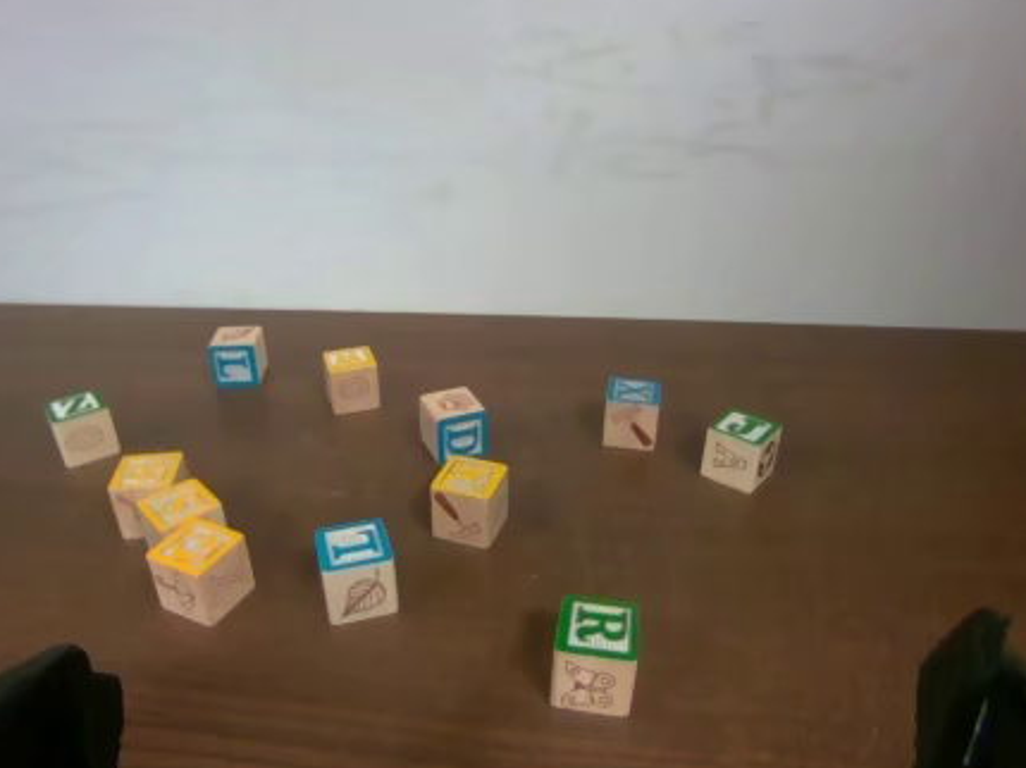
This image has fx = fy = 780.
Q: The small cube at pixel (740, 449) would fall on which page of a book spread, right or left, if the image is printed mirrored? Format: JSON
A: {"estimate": "left"}
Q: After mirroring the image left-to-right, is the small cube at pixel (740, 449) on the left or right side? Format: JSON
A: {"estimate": "left"}
